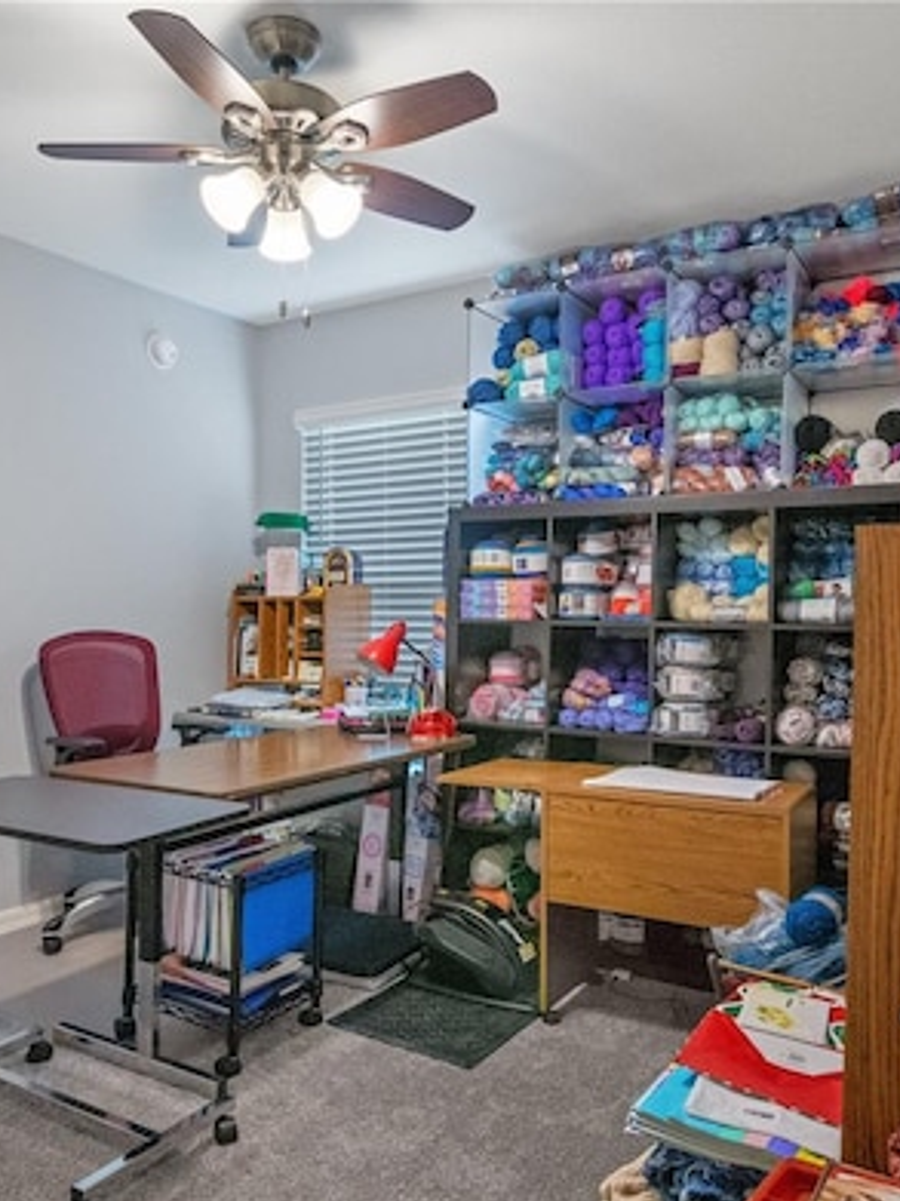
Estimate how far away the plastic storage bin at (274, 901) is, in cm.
284.6
